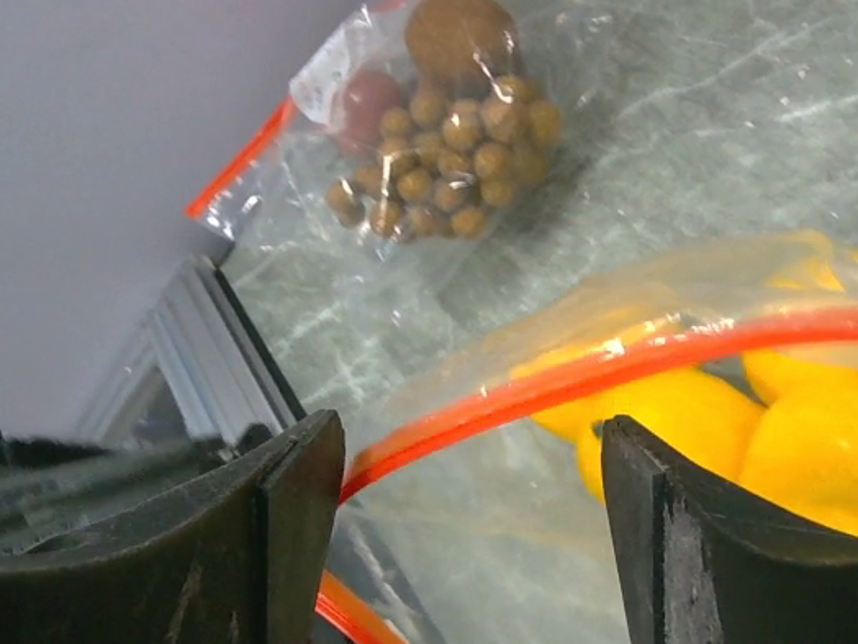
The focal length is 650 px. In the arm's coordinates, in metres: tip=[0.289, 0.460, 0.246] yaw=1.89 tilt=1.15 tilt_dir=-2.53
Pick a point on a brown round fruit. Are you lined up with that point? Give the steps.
Brown round fruit: pixel (460, 38)
Where the gripper would land if lowered vertically: (722, 445)
Error right in the picture ~ -0.107 m
Error up in the picture ~ 0.223 m
Picture right, in the arm's axes = (cos(yaw), sin(yaw)) = (cos(1.89), sin(1.89)) = (-0.314, 0.949)
Picture up, in the arm's axes = (-sin(yaw), cos(yaw)) = (-0.949, -0.314)
Move = error right * picture right + error up * picture up = -0.107 * (-0.314, 0.949) + 0.223 * (-0.949, -0.314) = (-0.178, -0.172) m
Goal = tip + move = (0.289, 0.460) + (-0.178, -0.172) = (0.111, 0.288) m
Length of the move = sqrt((-0.178)**2 + (-0.172)**2) = 0.248 m
Lined up (within 0.02 m)? 0.248 >= 0.02, so no
